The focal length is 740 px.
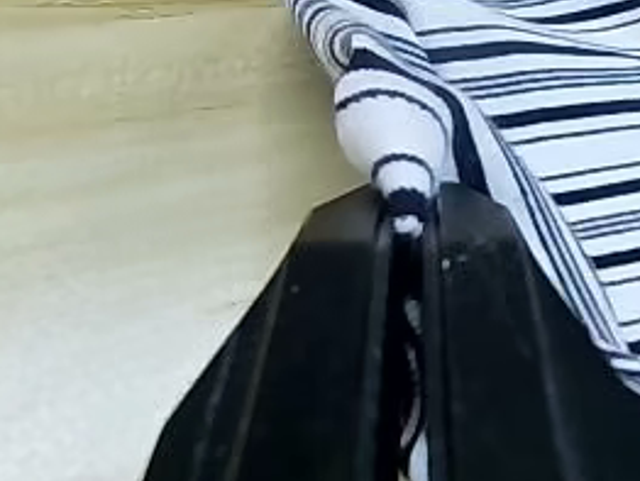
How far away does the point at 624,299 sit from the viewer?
142mm

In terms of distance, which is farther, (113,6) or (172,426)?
(113,6)

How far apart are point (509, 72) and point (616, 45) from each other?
0.037m

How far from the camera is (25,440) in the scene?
0.129 m

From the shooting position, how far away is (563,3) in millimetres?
169

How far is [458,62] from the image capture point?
150mm

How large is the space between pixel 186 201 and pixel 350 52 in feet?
0.146

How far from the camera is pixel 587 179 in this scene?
0.149 m

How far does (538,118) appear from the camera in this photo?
151mm

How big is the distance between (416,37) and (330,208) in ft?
0.235

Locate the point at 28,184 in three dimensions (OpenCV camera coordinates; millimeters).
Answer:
(-53, -11, 146)

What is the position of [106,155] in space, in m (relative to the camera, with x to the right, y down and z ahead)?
(-0.041, -0.017, 0.151)

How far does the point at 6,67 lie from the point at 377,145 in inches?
3.46

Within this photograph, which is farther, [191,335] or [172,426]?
[191,335]

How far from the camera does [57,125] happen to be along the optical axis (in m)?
0.152

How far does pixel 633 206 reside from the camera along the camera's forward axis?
14.9cm

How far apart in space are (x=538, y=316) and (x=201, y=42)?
0.120 metres

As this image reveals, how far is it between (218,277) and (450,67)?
0.062m

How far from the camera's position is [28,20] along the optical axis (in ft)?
0.530

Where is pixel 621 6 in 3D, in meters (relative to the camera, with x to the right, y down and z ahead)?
(0.076, -0.060, 0.175)
